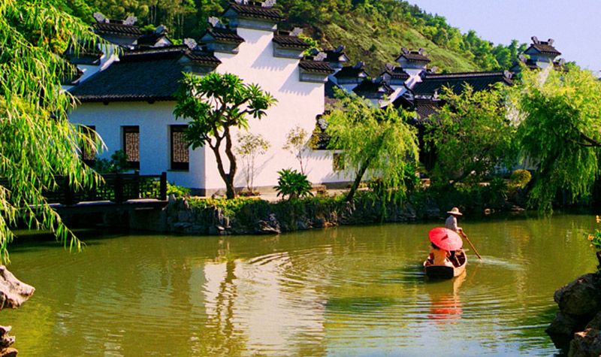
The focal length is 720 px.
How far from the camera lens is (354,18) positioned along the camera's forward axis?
234 ft

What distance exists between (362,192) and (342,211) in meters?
1.00

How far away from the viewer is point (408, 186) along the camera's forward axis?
74.9ft

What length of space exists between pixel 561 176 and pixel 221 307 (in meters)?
8.61

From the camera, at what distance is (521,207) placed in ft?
82.7

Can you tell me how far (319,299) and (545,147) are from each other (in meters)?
7.55

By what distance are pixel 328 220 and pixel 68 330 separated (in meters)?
11.3

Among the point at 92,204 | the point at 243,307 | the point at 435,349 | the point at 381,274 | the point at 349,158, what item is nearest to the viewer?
the point at 435,349

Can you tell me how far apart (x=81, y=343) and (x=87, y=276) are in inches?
179

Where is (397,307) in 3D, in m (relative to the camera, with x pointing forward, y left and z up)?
(11.88, -1.60, -2.11)

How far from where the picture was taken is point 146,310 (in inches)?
463

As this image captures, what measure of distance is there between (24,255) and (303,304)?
25.5ft

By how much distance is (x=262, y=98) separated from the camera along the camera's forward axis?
19.1 meters

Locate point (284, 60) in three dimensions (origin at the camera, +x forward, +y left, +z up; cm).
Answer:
(2350, 52, 383)

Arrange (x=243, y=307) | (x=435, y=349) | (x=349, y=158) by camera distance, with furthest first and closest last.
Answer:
(x=349, y=158)
(x=243, y=307)
(x=435, y=349)

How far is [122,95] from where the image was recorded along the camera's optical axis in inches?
882

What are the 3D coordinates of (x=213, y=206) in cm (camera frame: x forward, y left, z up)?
(1933, 232, -74)

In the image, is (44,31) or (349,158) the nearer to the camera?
(44,31)

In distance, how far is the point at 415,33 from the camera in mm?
79375

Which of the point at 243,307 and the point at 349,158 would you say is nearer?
the point at 243,307

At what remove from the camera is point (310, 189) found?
2217cm

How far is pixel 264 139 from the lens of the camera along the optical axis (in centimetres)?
2291

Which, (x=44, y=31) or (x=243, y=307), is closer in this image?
(x=44, y=31)
